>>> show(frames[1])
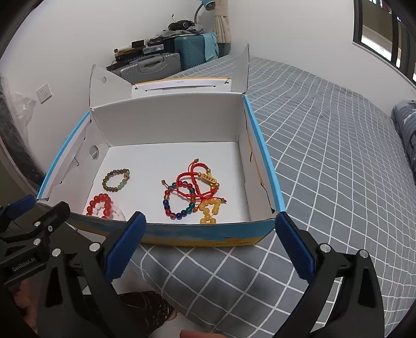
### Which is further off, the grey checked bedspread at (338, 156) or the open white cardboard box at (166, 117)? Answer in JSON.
{"estimate": "grey checked bedspread"}

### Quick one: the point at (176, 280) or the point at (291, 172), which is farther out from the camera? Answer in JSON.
{"estimate": "point at (291, 172)"}

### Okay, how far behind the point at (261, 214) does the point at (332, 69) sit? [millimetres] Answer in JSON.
{"estimate_mm": 523}

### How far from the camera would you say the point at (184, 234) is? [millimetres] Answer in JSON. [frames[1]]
{"estimate_mm": 164}

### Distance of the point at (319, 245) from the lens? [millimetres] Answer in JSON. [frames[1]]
{"estimate_mm": 65}

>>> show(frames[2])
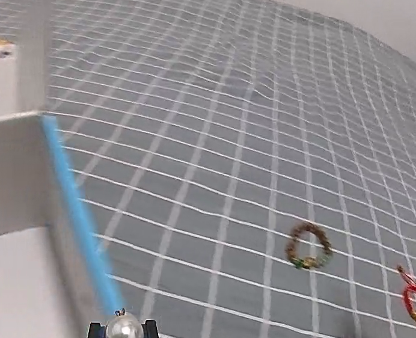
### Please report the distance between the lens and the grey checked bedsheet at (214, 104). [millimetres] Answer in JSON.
{"estimate_mm": 578}

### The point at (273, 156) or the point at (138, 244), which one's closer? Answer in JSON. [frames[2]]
{"estimate": "point at (138, 244)"}

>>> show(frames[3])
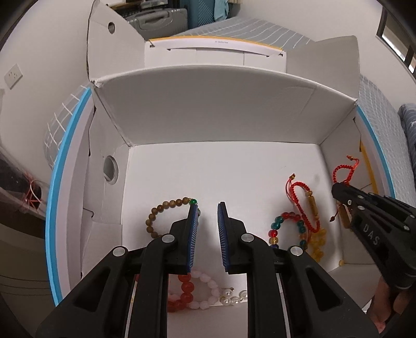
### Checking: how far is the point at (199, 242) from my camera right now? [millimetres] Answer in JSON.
{"estimate_mm": 171}

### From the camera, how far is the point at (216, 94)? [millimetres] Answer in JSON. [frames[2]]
{"estimate_mm": 610}

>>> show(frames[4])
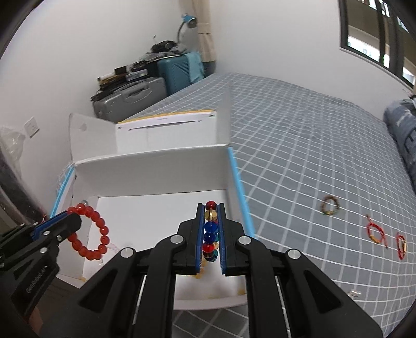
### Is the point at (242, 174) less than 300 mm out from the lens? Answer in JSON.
{"estimate": false}

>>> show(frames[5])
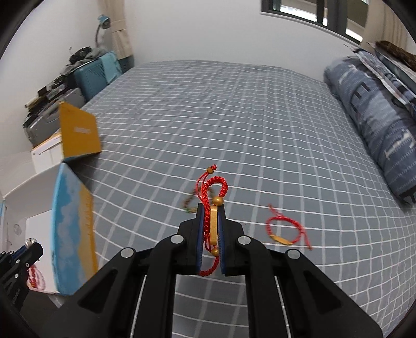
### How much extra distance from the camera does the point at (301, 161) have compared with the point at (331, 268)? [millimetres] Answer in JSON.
{"estimate_mm": 190}

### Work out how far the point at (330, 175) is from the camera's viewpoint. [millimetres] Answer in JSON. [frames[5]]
{"estimate_mm": 343}

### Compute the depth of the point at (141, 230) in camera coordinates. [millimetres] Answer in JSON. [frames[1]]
{"estimate_mm": 98}

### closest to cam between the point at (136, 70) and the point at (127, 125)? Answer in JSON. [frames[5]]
{"estimate": "point at (127, 125)"}

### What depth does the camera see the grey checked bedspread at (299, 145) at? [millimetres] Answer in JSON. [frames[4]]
{"estimate_mm": 498}

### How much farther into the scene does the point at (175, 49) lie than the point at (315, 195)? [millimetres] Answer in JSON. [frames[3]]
{"estimate_mm": 74}

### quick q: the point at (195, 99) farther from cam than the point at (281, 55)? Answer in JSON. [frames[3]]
{"estimate": false}

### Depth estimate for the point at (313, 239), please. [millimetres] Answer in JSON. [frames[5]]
{"estimate_mm": 234}

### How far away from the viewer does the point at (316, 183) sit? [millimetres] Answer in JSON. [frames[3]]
{"estimate_mm": 210}

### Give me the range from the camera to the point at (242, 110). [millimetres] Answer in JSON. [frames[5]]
{"estimate_mm": 558}

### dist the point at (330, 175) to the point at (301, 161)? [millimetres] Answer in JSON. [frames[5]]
{"estimate_mm": 93}

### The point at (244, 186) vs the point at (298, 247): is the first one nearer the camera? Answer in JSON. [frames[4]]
{"estimate": false}

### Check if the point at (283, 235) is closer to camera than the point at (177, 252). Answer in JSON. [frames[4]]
{"estimate": false}

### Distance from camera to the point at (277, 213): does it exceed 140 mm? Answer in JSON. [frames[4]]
{"estimate": true}

